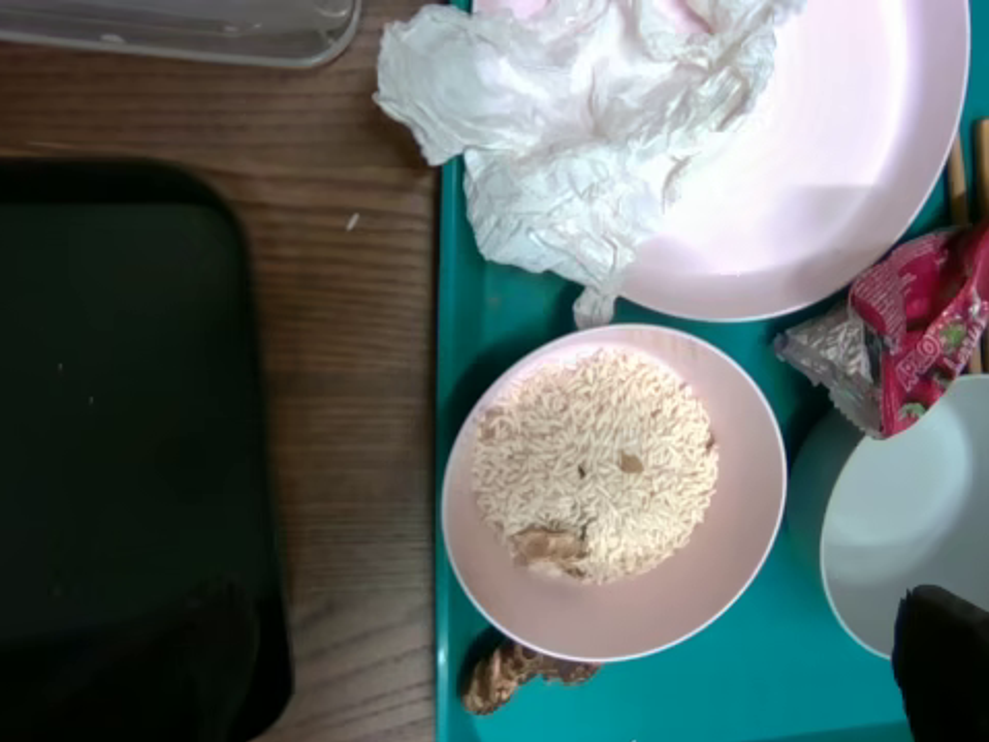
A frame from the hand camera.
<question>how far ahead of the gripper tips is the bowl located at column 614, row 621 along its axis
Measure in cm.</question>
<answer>Around 11.2 cm to go.</answer>
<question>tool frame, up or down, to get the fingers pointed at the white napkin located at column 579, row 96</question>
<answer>For pointing at the white napkin located at column 579, row 96, the required vertical shift in the gripper's frame is up.</answer>
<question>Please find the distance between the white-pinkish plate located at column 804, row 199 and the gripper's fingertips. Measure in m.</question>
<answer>The fingertips are 0.217 m from the white-pinkish plate located at column 804, row 199.</answer>
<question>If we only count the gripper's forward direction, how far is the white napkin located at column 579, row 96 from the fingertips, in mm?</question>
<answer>Estimated 175 mm.</answer>
